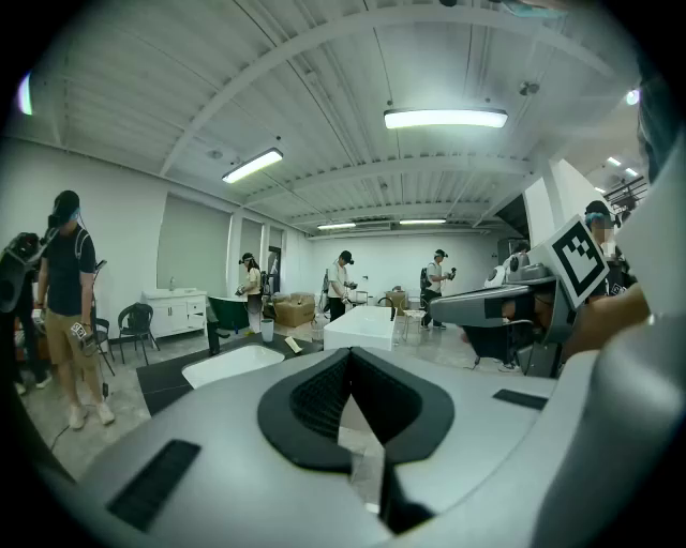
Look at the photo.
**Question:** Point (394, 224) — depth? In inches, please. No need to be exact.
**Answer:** 205 in

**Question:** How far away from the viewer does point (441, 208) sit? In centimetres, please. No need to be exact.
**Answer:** 352 cm

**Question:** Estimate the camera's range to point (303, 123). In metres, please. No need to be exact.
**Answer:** 1.52 m

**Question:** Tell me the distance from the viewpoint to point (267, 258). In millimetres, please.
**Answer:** 4455 mm

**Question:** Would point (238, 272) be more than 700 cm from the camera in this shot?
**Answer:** No

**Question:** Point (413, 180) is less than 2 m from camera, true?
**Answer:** No

